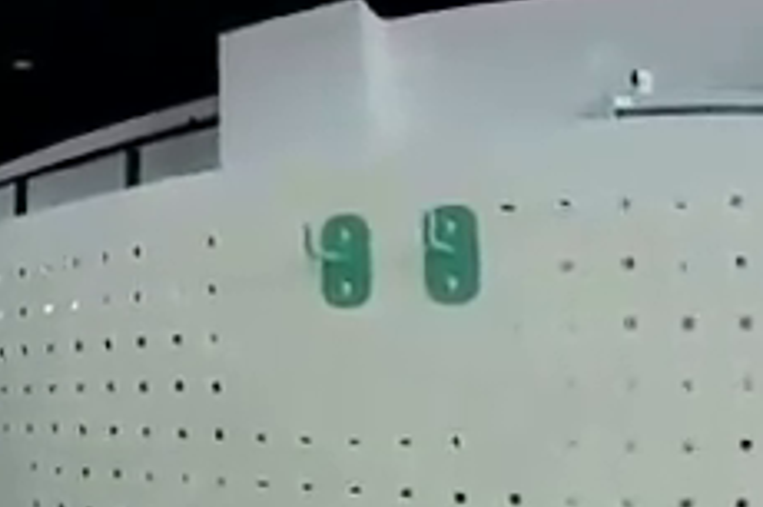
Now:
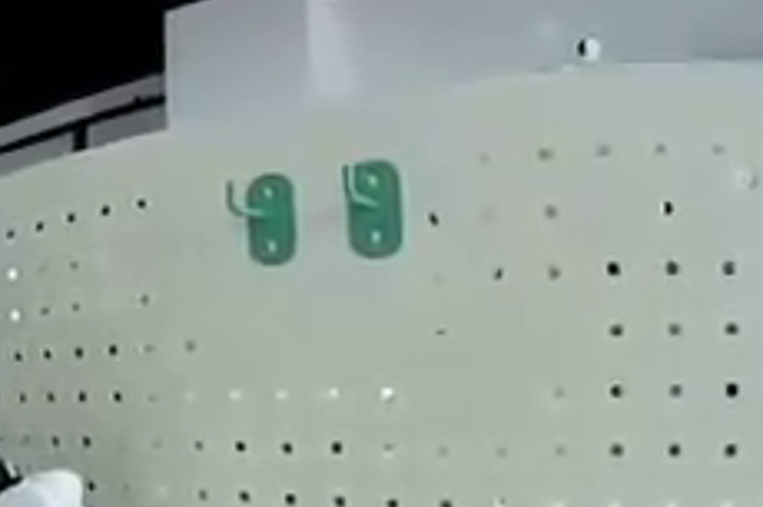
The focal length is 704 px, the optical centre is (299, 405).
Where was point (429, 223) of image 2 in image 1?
[506, 270]
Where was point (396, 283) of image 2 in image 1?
[469, 329]
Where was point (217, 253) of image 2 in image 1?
[290, 294]
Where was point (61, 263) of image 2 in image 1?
[125, 296]
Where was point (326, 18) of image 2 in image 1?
[381, 44]
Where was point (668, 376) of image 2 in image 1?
[737, 429]
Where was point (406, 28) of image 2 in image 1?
[460, 55]
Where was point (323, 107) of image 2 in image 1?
[385, 143]
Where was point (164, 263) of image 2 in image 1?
[233, 301]
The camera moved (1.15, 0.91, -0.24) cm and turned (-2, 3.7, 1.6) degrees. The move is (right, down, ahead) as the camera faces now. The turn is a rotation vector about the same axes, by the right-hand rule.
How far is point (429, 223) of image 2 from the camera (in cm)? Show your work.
Same point in image 1: (506, 270)
Lens distortion: too large to triangulate
Estimated depth ≈ 30.1 cm
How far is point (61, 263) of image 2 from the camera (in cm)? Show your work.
Same point in image 1: (125, 296)
Lens distortion: too large to triangulate
Estimated depth ≈ 38.6 cm
